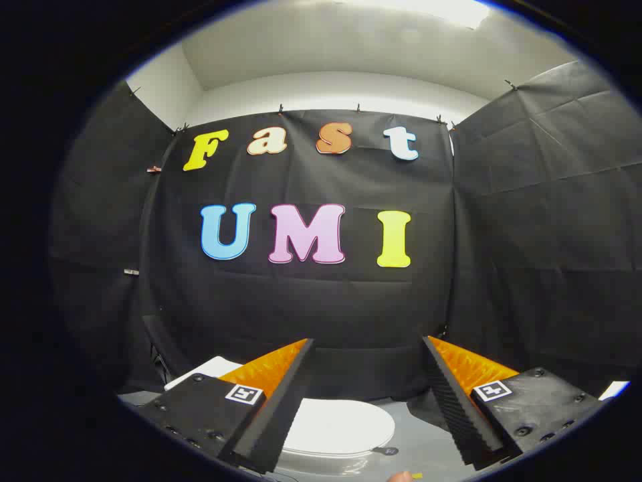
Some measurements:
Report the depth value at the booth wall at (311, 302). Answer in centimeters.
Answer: ~99.1 cm
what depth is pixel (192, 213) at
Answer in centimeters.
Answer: ~107.0 cm
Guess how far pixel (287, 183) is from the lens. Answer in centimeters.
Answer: ~107.2 cm
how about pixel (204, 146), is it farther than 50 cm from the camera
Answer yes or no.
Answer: Yes
